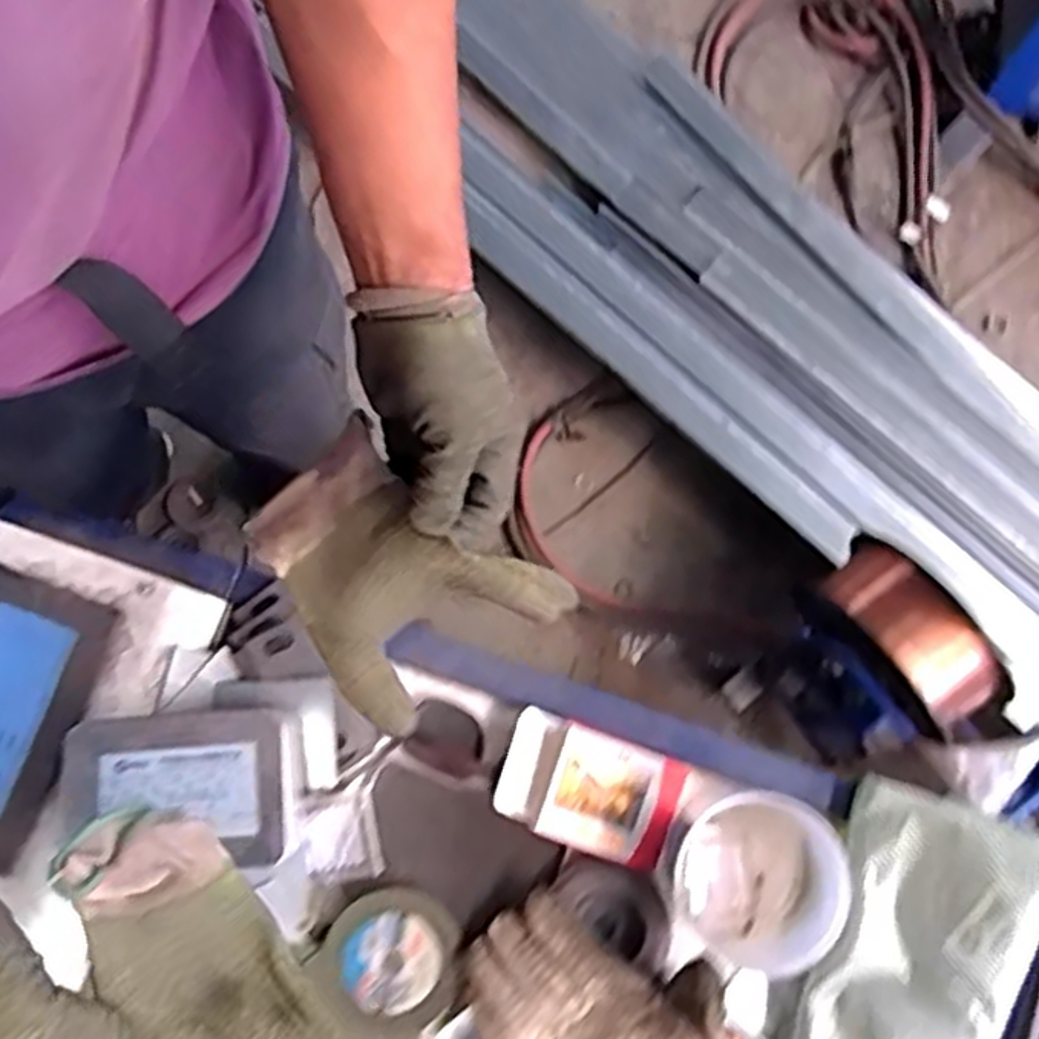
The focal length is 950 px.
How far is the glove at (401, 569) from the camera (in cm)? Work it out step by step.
Edge pixels: (355, 418), (552, 621)
Actual size ≈ 17.8 cm
Size in the image = √((552 - 355)² + (621 - 418)²) = 283 px
Distance from the camera = focal length · actual size / size in the image = 950 · 17.8 / 283 = 59.8 cm
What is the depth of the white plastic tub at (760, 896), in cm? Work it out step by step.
Edge pixels: (767, 791), (767, 978)
Actual size ≈ 13.6 cm
Size in the image = 978 - 791 = 187 px
Distance from the camera = focal length · actual size / size in the image = 950 · 13.6 / 187 = 69.1 cm
